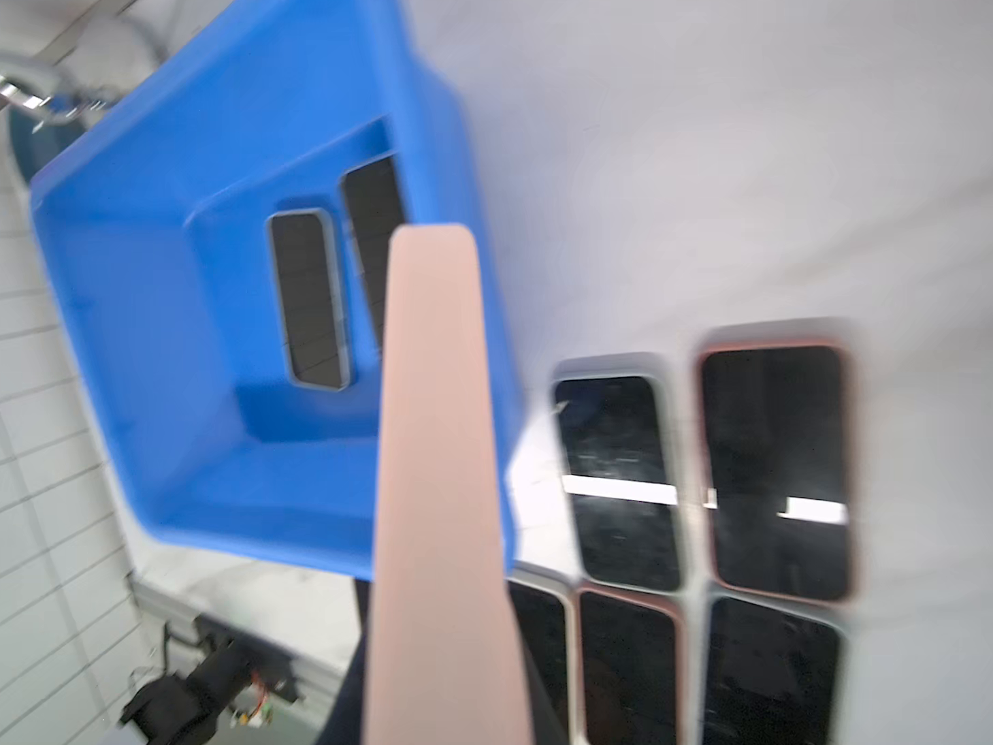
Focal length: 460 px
How long is the phone @ (773,391) from one end to the other? In centimeters, please.
14.5 centimetres.
